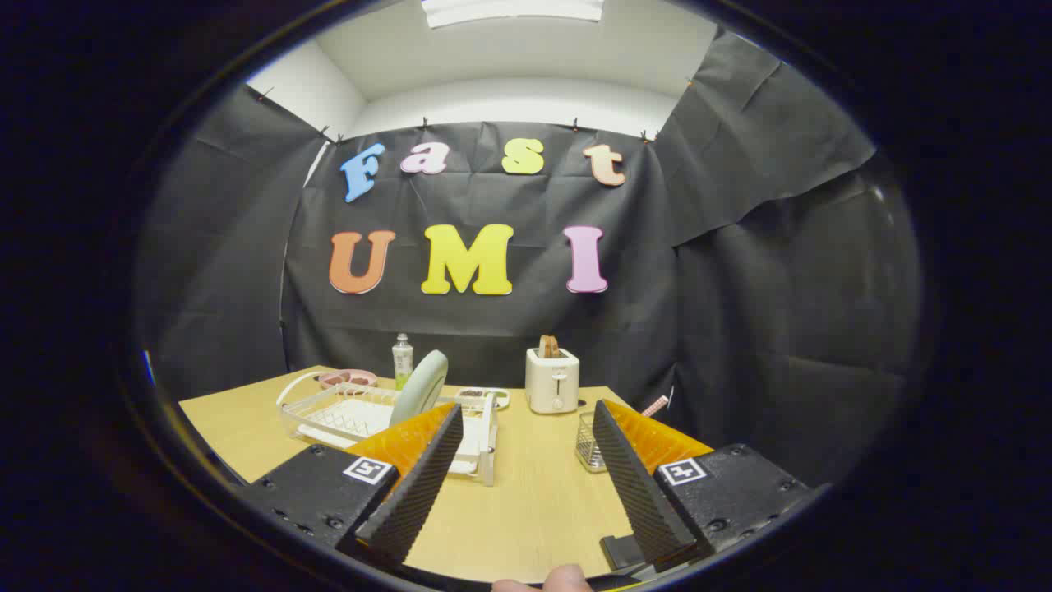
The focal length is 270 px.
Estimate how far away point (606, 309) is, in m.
1.034
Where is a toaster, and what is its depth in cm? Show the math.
Position in the image: (553, 372)
Edges: (525, 381), (578, 381)
Size in the image = 578 - 525 = 53 px
True size: about 13.4 cm
Distance = focal length * true size / size in the image = 270 * 13.4 / 53 = 68.3 cm
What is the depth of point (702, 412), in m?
0.745
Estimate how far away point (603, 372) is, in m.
1.009
